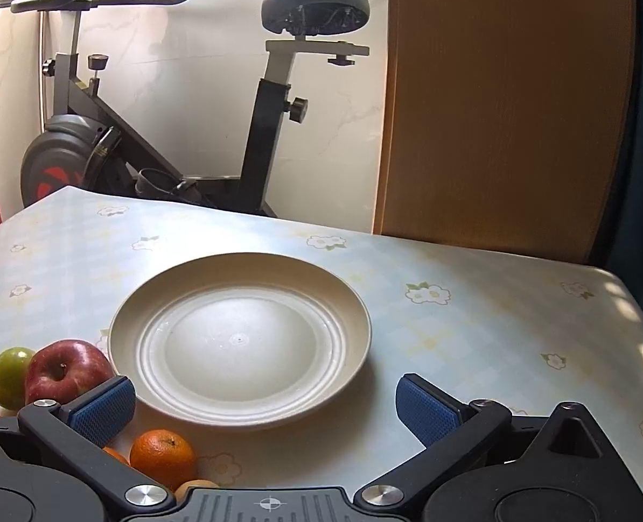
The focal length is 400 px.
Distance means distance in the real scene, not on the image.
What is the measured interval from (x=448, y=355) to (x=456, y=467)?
0.254 metres

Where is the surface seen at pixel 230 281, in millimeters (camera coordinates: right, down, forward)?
(-83, 19, 359)

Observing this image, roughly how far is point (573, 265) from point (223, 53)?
1000 mm

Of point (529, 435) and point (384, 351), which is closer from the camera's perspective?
point (529, 435)

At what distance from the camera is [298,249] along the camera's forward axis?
1.445ft

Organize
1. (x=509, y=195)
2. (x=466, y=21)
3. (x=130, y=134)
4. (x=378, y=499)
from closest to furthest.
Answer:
1. (x=378, y=499)
2. (x=466, y=21)
3. (x=509, y=195)
4. (x=130, y=134)

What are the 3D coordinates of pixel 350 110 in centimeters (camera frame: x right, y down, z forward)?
(8.6, -40.3, 102.6)

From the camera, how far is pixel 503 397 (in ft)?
0.876

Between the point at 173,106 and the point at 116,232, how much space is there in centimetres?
80.6

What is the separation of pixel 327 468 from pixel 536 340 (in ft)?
0.738

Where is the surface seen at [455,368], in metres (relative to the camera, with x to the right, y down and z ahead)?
(0.106, 0.081, 0.293)

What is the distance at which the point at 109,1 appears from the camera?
82.6 centimetres

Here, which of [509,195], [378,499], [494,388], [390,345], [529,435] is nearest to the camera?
[378,499]

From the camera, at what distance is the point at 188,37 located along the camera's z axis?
0.988 meters

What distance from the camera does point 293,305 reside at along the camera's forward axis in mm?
339

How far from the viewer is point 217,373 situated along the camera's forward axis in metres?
0.271

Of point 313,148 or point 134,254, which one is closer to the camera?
point 134,254

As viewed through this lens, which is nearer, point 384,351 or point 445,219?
point 384,351

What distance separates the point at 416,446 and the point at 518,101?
38.6 centimetres

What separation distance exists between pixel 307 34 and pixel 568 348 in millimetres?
693

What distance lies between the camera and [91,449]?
0.203 ft

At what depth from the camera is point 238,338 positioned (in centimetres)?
30.5

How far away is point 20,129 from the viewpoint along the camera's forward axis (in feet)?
3.360
